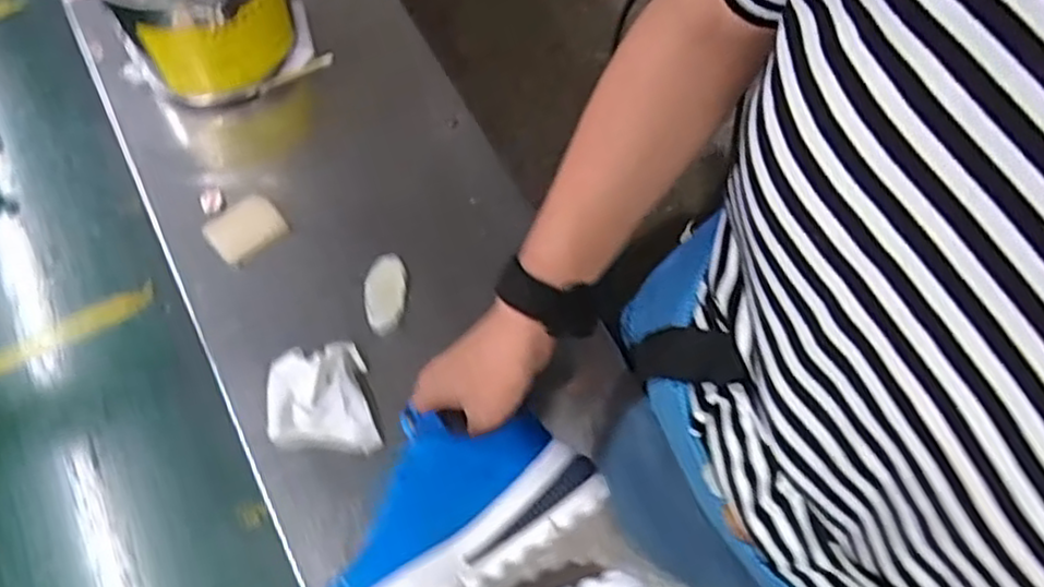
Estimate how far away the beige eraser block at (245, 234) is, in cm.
59.3
